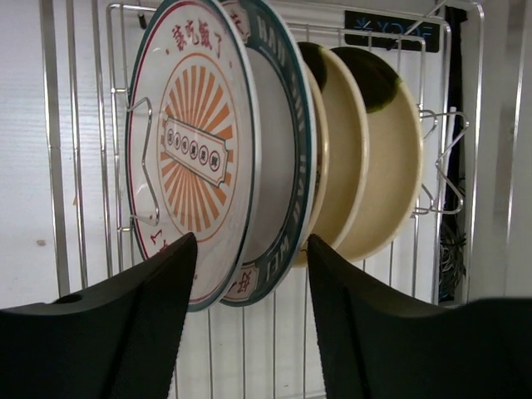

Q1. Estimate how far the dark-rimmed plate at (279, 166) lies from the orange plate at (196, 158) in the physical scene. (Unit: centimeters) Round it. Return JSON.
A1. {"value_cm": 6}

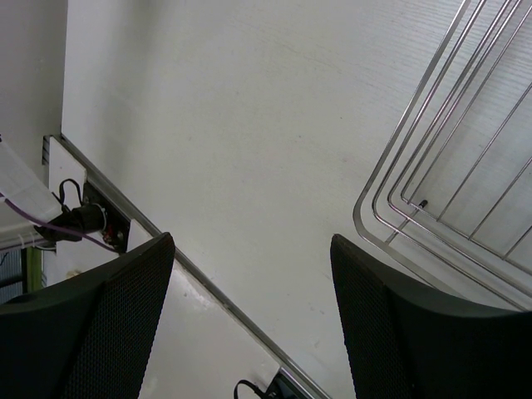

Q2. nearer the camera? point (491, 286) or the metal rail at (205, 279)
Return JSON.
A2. {"value": "point (491, 286)"}

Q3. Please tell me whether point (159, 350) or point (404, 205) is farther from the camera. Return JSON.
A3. {"value": "point (159, 350)"}

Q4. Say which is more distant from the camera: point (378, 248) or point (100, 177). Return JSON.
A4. {"value": "point (100, 177)"}

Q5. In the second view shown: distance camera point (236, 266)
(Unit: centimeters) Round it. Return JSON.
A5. {"value_cm": 52}

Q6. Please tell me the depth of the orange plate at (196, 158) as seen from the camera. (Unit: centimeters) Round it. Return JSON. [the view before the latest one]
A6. {"value_cm": 19}

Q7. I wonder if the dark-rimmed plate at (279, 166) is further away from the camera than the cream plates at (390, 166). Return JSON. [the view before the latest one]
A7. {"value": false}

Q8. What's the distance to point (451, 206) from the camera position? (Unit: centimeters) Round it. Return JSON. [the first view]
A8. {"value_cm": 37}

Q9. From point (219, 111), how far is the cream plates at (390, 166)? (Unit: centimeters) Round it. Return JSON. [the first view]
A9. {"value_cm": 11}

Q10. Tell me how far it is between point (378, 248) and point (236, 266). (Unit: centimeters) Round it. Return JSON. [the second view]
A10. {"value_cm": 23}

